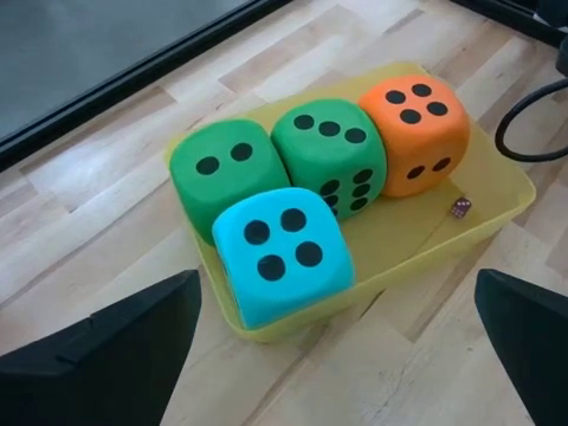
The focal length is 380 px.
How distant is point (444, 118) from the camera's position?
30.2 cm

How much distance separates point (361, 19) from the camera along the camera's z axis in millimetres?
513

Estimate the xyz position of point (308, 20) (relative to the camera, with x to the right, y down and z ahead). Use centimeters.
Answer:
(3.3, -26.0, 51.7)

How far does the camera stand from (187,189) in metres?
0.281

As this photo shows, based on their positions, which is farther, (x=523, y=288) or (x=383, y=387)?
(x=383, y=387)

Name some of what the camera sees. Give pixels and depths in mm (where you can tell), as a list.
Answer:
- orange-red die [415, 123]: 301 mm
- teal die [281, 253]: 241 mm
- tiny red die [459, 206]: 338 mm
- yellow tray [398, 253]

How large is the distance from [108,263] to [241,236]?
161 millimetres

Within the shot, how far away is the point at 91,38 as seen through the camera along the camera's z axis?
5.627 feet

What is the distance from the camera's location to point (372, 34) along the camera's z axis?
19.51 inches

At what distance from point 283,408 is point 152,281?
0.150 metres

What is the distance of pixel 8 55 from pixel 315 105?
1.883 m

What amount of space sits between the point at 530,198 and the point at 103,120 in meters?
0.431

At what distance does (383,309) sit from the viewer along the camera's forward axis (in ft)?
1.009

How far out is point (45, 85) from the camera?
1.554 metres

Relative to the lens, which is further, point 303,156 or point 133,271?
point 133,271

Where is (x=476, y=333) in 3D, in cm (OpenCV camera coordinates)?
(15.2, 9.5, 29.3)

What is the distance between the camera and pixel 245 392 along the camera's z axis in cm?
28.2
